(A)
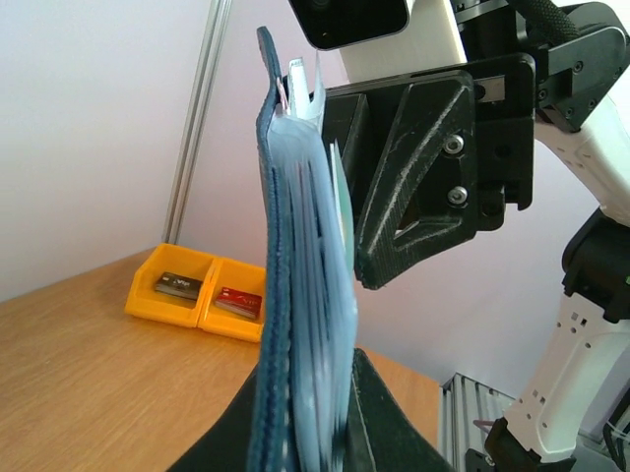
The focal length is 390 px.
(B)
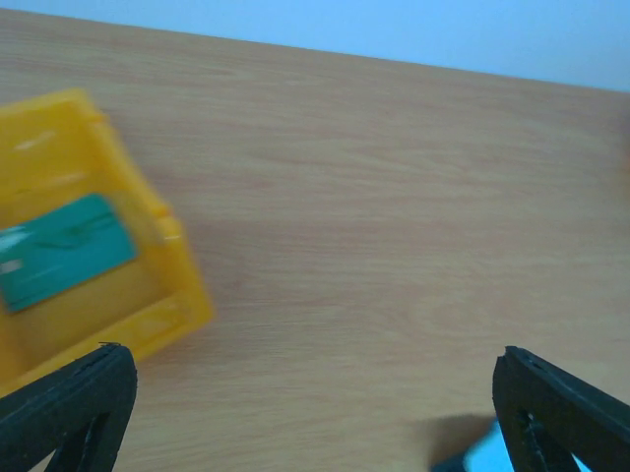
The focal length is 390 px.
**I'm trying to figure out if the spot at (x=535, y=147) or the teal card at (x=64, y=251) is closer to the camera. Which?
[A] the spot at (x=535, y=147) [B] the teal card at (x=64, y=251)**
B

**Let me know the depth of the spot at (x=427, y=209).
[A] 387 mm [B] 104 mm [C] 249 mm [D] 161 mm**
A

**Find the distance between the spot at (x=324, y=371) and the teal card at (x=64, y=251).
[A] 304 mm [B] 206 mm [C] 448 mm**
B

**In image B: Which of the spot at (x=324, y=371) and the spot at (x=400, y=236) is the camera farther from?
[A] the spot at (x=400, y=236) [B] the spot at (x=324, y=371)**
A

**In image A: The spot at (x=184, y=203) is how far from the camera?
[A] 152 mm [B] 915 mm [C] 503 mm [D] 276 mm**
B

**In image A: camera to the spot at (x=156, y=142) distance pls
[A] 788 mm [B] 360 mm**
A

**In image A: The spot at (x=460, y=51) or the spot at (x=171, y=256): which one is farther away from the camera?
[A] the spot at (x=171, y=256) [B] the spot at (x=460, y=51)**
A

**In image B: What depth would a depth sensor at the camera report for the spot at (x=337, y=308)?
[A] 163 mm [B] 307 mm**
B

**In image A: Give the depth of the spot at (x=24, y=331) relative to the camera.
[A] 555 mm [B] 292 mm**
A

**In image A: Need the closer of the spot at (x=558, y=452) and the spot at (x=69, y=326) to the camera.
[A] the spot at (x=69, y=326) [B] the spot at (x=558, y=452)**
B

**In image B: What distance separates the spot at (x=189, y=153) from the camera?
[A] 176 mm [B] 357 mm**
B

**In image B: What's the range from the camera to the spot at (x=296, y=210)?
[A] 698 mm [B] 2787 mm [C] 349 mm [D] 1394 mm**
C

